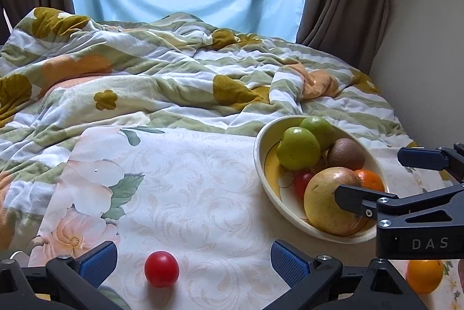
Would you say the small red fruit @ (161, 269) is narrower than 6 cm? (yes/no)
Yes

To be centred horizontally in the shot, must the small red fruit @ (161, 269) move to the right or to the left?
Right

